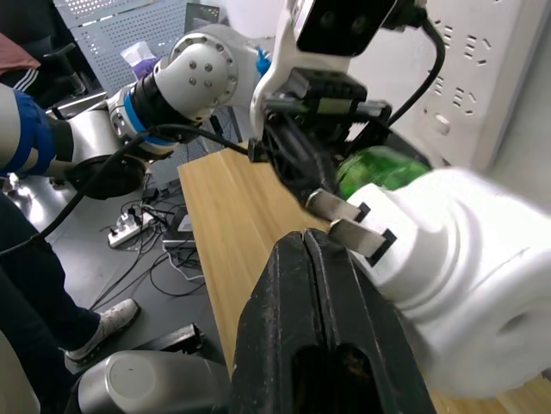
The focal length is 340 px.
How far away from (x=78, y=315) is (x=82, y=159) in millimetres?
971

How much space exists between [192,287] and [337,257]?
1311mm

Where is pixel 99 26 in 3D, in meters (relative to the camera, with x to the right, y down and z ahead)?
(-0.651, -0.651, 1.222)

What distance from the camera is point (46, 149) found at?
0.268 metres

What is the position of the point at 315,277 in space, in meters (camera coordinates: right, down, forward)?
(0.009, 0.016, 0.073)

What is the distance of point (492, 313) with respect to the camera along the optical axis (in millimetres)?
75

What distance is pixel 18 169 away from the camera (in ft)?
0.874

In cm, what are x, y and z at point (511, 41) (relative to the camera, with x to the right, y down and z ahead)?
(14.7, -10.1, 20.7)

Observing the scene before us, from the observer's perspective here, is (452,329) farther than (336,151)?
No

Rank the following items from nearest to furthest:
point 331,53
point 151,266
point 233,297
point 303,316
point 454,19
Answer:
1. point 303,316
2. point 331,53
3. point 454,19
4. point 233,297
5. point 151,266

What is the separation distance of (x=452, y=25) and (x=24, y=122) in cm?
32.7

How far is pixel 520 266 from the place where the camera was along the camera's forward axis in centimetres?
7.2

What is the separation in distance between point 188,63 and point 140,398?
0.389 meters

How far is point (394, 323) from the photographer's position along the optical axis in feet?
0.207

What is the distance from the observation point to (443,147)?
11.99 inches

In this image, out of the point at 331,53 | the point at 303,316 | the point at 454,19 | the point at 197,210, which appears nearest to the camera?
the point at 303,316

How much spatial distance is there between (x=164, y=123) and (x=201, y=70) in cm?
5.9

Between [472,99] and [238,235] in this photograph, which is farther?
[238,235]

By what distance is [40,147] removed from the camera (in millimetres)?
264

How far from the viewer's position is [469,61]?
241 mm

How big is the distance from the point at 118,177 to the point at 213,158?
0.433 m

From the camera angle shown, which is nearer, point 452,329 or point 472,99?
point 452,329

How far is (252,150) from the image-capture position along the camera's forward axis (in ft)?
0.658
